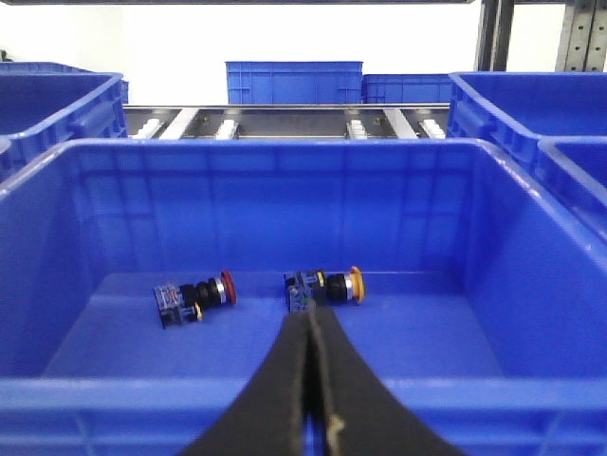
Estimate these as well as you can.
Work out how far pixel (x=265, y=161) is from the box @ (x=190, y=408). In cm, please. 31.4 cm
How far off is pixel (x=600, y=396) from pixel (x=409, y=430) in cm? 17.4 cm
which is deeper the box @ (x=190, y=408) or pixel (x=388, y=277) pixel (x=388, y=277)
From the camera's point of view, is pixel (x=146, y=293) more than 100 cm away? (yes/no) no
